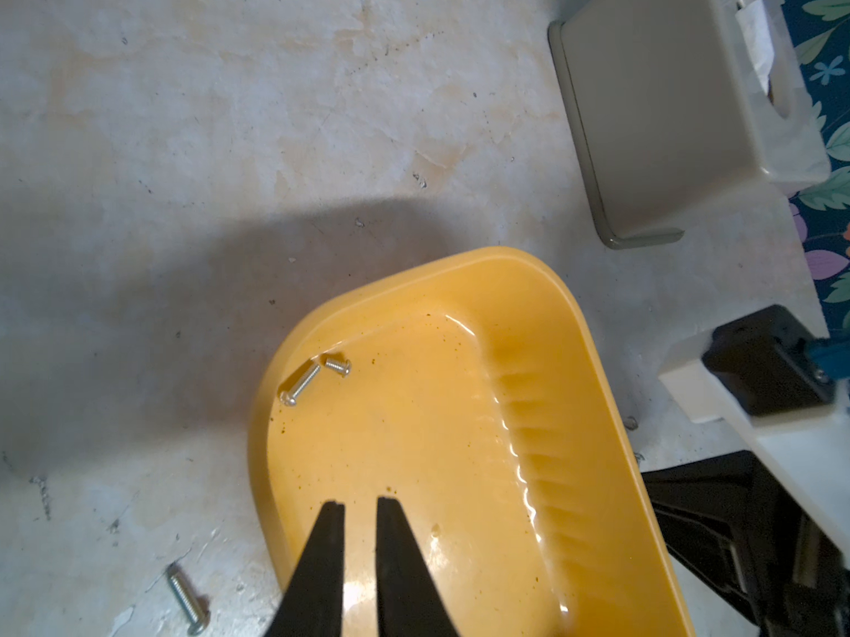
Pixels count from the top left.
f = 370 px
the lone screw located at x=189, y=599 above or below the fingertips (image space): below
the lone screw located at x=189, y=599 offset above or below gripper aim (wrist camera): down: 7.9 cm
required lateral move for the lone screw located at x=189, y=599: left
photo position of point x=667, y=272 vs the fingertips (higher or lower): higher
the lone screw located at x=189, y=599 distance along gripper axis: 2.1 cm
